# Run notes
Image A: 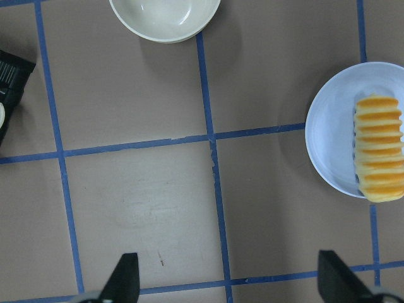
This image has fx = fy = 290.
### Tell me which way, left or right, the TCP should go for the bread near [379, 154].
Right.

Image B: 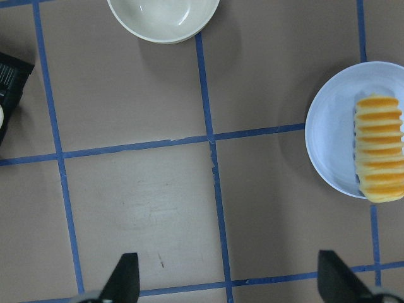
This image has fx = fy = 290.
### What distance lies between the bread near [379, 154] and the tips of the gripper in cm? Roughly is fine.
About 34 cm.

